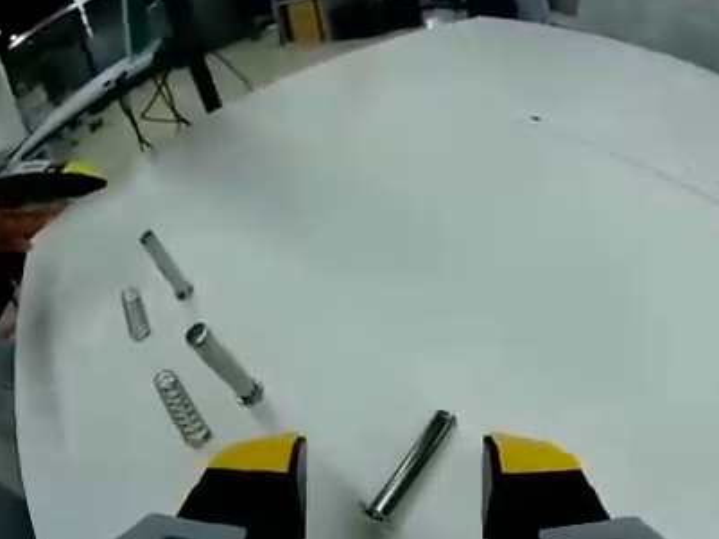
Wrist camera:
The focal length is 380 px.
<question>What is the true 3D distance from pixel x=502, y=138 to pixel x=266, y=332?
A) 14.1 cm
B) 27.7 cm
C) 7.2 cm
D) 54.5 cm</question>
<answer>B</answer>
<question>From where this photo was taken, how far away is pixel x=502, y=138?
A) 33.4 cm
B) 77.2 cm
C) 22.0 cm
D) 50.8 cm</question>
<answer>A</answer>
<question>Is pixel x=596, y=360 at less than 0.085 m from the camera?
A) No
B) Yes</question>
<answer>A</answer>
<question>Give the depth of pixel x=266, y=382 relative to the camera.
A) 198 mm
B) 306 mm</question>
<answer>A</answer>
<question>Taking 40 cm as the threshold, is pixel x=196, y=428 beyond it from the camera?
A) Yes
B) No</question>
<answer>B</answer>
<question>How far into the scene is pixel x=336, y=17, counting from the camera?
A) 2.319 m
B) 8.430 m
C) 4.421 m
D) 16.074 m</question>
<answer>C</answer>
